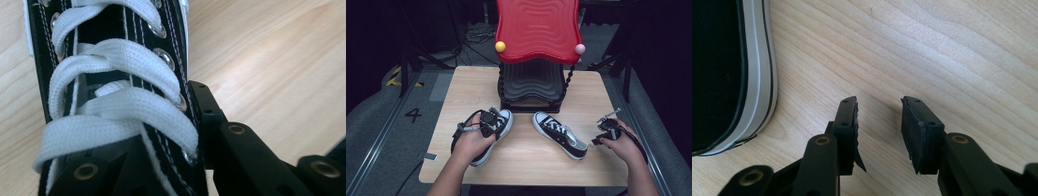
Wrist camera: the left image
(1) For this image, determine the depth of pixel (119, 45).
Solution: That's 7.6 cm.
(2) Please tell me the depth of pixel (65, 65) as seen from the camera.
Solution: 8.1 cm, roughly.
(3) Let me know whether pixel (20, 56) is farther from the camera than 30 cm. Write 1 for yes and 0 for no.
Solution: 0
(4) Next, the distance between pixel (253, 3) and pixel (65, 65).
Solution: The distance is about 17.8 cm.
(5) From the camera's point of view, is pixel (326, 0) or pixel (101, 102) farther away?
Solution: It's pixel (326, 0).
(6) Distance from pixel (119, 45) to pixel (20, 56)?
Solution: approx 12.1 cm
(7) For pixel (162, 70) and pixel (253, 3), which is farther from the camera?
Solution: The farther one is pixel (253, 3).
